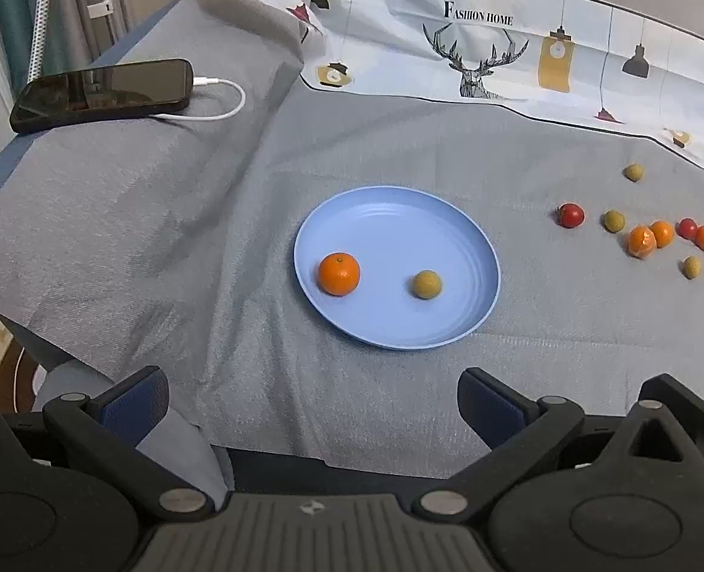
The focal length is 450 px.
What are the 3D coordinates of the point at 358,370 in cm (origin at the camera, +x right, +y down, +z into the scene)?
(0.6, 7.0, 36.7)

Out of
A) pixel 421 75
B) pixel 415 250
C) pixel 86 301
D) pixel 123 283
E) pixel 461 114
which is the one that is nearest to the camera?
pixel 86 301

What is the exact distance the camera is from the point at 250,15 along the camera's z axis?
434 millimetres

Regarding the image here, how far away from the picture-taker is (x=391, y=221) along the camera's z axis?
1.516 feet

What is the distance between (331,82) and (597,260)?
1.521ft

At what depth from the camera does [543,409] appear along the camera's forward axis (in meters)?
0.098

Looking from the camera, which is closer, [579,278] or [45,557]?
[45,557]

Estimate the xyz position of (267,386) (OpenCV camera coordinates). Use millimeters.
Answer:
(-68, 82, 353)

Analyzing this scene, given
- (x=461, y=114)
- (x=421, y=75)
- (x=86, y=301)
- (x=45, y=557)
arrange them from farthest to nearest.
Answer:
(x=421, y=75)
(x=461, y=114)
(x=86, y=301)
(x=45, y=557)

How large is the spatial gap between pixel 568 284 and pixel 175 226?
1.283 ft

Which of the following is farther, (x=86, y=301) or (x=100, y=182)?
(x=100, y=182)

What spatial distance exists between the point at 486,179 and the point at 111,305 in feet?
1.489

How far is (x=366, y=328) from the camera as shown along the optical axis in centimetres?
38.7

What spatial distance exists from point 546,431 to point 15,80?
1074 mm

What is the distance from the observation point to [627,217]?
0.514 meters

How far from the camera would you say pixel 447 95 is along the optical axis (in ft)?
2.138

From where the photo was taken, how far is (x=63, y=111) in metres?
0.282

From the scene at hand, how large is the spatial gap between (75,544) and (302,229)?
387 mm

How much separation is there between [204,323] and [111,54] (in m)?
0.299

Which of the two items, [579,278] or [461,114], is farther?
[461,114]

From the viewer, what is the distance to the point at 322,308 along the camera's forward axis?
0.371m

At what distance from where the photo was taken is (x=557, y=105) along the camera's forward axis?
64.8 cm

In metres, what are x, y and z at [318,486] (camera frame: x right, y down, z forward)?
(-0.024, 0.158, 0.325)
